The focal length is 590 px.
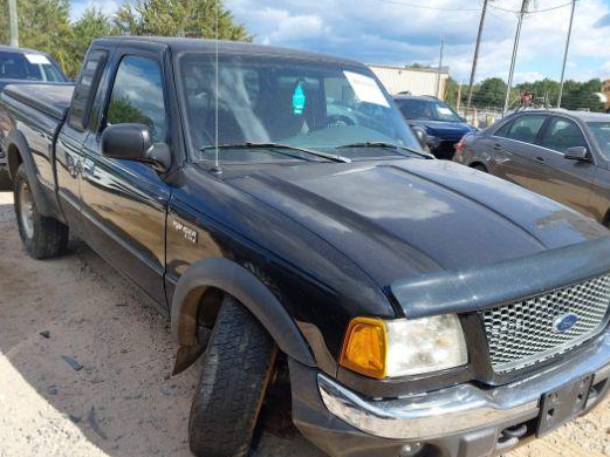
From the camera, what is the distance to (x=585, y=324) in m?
2.35

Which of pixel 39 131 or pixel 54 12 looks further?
pixel 54 12

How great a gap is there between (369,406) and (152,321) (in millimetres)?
2426

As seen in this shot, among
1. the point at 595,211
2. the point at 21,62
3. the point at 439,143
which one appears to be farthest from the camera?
the point at 439,143

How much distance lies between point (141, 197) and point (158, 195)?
0.21 m

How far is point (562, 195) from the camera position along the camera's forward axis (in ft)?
21.9

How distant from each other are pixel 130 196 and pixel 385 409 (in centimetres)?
193

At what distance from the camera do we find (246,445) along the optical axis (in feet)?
7.89

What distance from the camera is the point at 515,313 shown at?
2063mm

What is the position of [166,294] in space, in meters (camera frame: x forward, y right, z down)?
(2.92, -0.68, 0.33)

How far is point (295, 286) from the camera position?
2.07 metres

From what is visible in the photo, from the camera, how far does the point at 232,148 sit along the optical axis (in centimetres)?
291

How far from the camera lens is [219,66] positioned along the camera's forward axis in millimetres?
3144

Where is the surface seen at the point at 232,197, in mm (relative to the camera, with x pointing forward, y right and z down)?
(2514, -308, -131)

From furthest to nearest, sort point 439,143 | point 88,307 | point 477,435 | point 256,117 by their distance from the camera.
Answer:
point 439,143
point 88,307
point 256,117
point 477,435

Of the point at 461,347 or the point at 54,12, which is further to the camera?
the point at 54,12

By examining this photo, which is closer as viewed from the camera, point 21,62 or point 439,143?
point 21,62

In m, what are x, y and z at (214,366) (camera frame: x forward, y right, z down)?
(2.33, -0.36, 0.55)

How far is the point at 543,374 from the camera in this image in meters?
2.14

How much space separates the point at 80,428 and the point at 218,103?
172 cm

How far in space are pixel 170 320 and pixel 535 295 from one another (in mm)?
1692

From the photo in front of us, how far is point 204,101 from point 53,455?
1.81m

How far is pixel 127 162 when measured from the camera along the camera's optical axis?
3281mm
